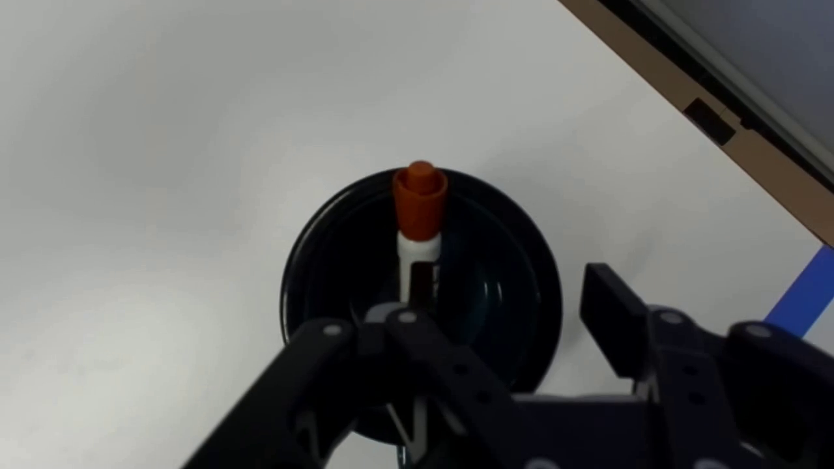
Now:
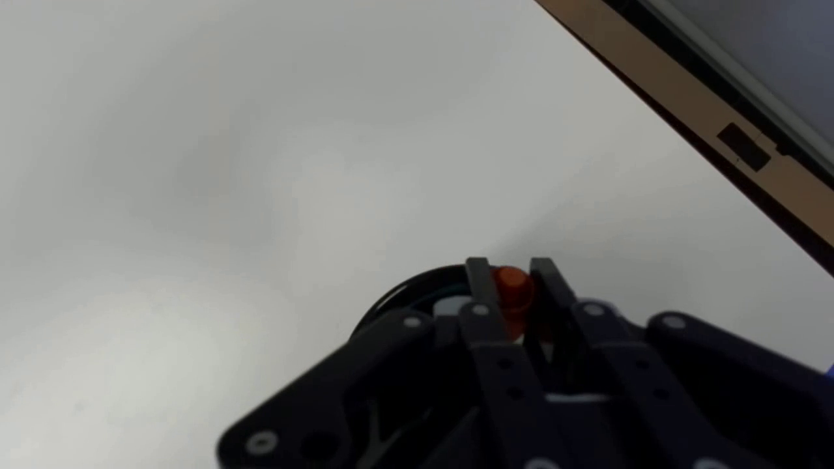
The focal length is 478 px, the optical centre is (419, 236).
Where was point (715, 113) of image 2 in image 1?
[682, 89]
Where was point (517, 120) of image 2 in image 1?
[477, 57]
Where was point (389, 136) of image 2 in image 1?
[348, 74]
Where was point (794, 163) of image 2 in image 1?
[758, 137]
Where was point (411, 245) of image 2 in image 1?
hidden
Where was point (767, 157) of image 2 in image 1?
[732, 132]
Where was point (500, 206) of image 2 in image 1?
[461, 144]
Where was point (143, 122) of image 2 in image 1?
[89, 60]
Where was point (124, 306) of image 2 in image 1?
[75, 251]
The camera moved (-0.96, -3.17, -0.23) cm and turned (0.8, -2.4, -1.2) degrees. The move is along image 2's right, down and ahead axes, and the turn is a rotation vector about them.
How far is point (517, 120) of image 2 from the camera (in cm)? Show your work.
Match in image 1: (477, 57)
Lens distortion: small
Without the rotation = (477, 57) rotated by (-0.8, 2.4, 1.2) degrees = (501, 65)
Shift in y = 65 − 120 = -55 px
Pixels from centre = 65 − 236 = -171 px
Depth = (focal length × move down − pixels from centre × move ahead) ÷ shift = (478 × (-3.17) − (-171) × (-0.23)) ÷ (-55) = (-1515.26 − 39.33) ÷ (-55) = -1554.59 ÷ (-55) = 28.3 cm
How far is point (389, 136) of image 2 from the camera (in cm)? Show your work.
Match in image 1: (348, 74)
Lens distortion: small
Without the rotation = (348, 74) rotated by (-0.8, 2.4, 1.2) degrees = (372, 81)
Shift in y = 81 − 136 = -55 px
Pixels from centre = 81 − 236 = -155 px
Depth = (focal length × move down − pixels from centre × move ahead) ÷ shift = (478 × (-3.17) − (-155) × (-0.23)) ÷ (-55) = (-1515.26 − 35.65) ÷ (-55) = -1550.91 ÷ (-55) = 28.2 cm
